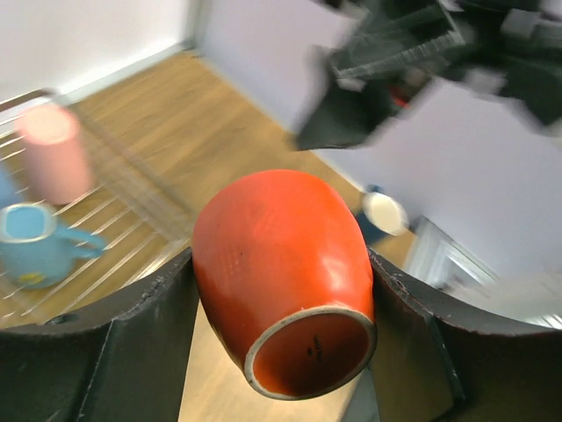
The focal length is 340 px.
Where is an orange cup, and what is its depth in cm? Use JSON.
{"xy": [284, 272], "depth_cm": 10.1}
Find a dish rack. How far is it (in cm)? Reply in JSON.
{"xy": [143, 220], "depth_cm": 57.4}
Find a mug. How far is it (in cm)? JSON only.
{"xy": [39, 251], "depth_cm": 39.1}
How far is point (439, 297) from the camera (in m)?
0.090
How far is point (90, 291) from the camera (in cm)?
49.0
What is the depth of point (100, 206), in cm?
55.7
